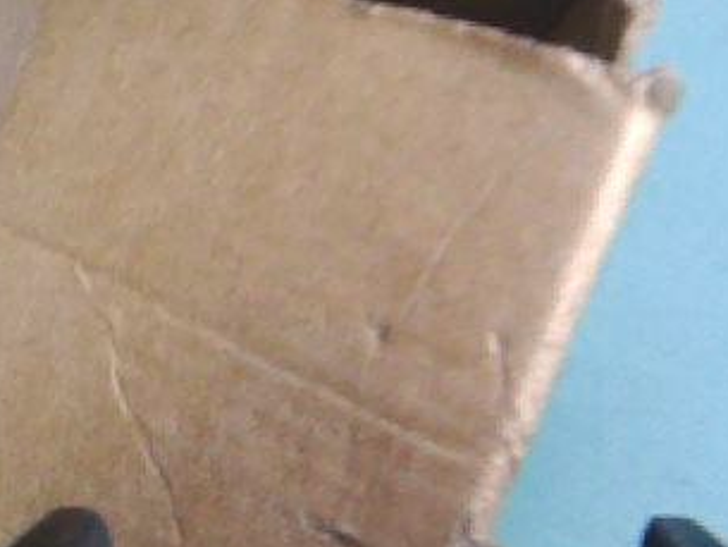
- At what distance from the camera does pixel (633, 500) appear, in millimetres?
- 240 millimetres
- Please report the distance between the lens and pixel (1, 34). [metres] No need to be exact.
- 0.23 metres
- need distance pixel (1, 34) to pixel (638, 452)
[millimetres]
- 152 millimetres
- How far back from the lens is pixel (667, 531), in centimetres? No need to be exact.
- 11 centimetres
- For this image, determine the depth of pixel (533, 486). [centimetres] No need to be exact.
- 24 centimetres
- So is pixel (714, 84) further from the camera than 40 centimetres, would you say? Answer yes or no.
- No
